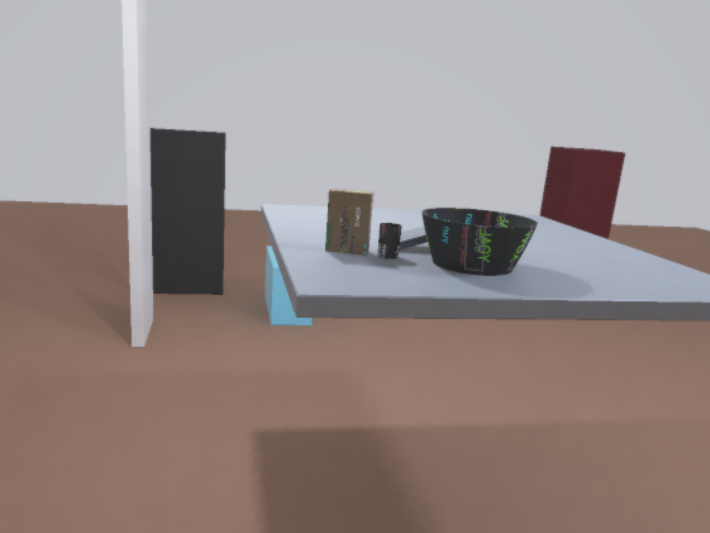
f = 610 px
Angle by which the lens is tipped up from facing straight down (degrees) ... 76°
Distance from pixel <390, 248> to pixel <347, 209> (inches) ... 4 in
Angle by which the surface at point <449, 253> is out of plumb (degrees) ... 21°
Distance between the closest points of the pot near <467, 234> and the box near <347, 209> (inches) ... 3 in
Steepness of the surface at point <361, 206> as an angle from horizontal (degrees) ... 90°
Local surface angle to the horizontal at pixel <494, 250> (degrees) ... 71°
